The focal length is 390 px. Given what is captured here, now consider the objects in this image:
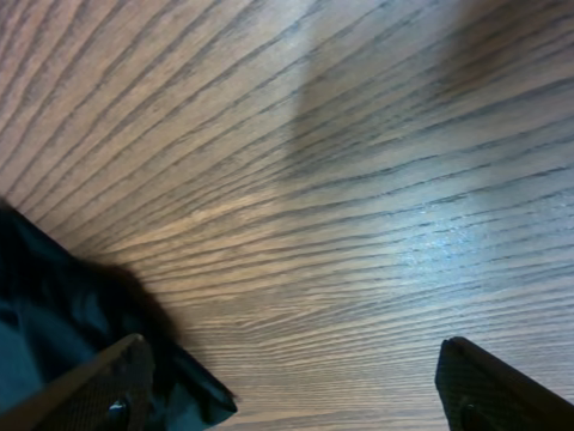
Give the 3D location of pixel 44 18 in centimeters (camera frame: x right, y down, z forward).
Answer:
(-9.6, -7.8, 15.3)

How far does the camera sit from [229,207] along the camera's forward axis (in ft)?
0.59

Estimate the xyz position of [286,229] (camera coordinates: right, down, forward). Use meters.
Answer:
(0.000, 0.006, 0.175)

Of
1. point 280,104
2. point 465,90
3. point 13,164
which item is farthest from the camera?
point 13,164

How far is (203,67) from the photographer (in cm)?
14.3

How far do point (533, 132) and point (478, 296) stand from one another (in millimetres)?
74

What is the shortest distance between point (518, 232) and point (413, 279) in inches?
1.84

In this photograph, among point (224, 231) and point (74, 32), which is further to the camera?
point (224, 231)

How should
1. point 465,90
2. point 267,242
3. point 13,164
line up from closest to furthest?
point 465,90 → point 267,242 → point 13,164

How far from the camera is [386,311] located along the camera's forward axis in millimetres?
185

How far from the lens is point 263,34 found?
0.13 m

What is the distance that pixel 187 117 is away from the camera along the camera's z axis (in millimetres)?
158

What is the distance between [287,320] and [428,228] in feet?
0.32

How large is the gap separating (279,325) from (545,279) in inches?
5.18

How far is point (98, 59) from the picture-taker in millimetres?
156

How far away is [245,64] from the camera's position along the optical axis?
137mm

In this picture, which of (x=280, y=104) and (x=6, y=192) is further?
(x=6, y=192)

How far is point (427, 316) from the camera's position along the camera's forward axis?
0.584 ft

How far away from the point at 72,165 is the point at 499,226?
198 mm

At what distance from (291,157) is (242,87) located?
32 millimetres

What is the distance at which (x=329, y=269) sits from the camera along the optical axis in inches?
7.14

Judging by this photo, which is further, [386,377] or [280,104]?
[386,377]

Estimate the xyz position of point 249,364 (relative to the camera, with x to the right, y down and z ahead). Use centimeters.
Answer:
(-2.4, 9.7, 25.4)
